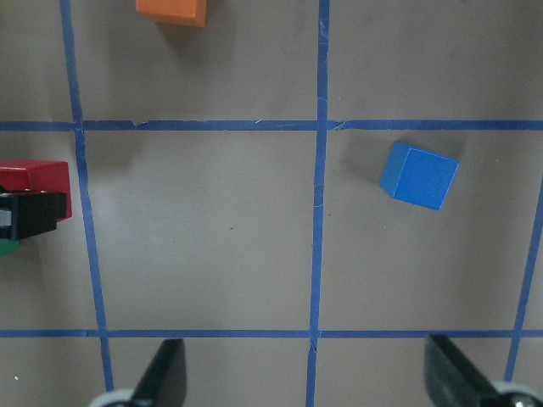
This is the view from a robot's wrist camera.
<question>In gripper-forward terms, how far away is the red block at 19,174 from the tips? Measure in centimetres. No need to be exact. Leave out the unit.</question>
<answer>15</answer>
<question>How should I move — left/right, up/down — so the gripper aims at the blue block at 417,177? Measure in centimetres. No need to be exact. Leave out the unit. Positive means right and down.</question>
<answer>12, -6</answer>
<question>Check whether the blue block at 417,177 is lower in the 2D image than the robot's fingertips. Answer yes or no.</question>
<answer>No</answer>
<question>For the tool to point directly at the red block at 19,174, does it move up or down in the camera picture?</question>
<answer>up</answer>
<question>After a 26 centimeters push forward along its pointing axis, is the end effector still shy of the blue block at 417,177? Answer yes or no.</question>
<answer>No</answer>
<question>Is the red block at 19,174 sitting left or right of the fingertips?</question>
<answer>left</answer>
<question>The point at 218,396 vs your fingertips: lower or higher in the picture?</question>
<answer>Lower</answer>
